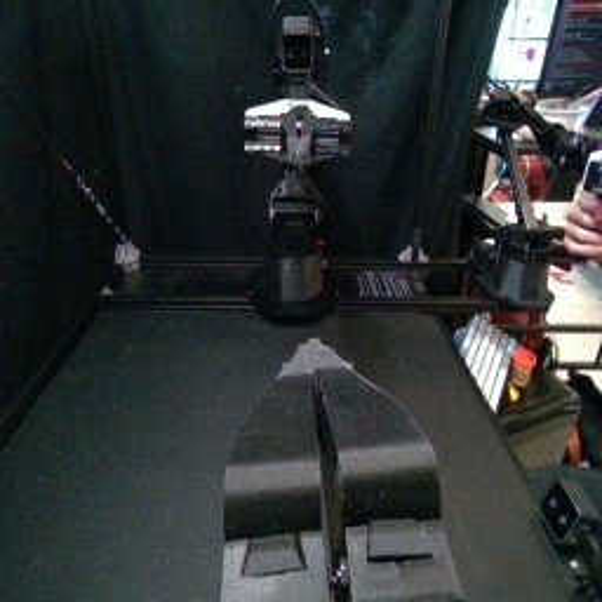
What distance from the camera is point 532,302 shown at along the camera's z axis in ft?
2.496
